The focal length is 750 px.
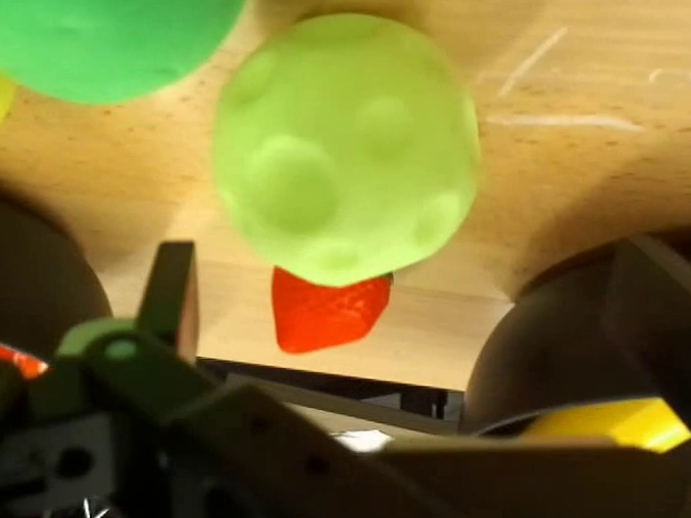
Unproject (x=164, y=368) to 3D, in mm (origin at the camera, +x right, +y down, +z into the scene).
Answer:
(-26, 16, 106)

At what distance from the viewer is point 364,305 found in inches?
10.10

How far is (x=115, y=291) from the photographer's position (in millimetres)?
341

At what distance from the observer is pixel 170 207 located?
10.62 inches

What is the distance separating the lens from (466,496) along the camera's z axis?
8.9cm

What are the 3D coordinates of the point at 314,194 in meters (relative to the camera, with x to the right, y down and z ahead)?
(-0.007, -0.014, 0.155)

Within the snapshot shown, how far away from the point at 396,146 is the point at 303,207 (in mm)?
23

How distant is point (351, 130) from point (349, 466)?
0.276ft

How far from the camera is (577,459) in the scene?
0.314 ft

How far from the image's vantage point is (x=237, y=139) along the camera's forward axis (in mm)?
159

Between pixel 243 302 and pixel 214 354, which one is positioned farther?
pixel 214 354

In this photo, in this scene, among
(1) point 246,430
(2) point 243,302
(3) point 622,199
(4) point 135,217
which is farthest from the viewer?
(2) point 243,302

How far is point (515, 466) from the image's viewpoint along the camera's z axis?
9.4cm

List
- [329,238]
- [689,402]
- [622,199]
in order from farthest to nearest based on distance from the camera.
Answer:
[622,199] → [329,238] → [689,402]

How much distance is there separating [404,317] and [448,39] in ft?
0.565

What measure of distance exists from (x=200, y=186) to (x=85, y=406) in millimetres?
159

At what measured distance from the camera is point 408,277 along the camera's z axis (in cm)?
30.4

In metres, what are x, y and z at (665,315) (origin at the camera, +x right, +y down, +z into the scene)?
(0.058, 0.010, 0.143)

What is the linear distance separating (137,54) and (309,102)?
38mm

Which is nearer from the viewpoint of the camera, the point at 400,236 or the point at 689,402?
the point at 689,402

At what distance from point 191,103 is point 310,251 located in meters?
0.078

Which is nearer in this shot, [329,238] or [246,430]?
[246,430]

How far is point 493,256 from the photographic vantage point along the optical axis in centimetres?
28.3
